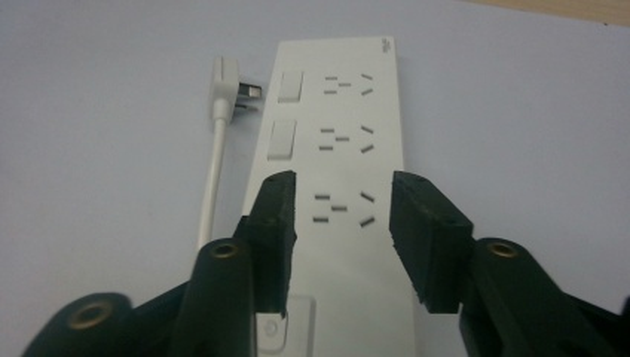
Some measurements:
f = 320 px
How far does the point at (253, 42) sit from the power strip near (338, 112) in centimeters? 13.6 centimeters
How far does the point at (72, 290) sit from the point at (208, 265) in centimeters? 17.1 centimeters
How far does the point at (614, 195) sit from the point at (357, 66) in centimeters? 16.6 centimeters
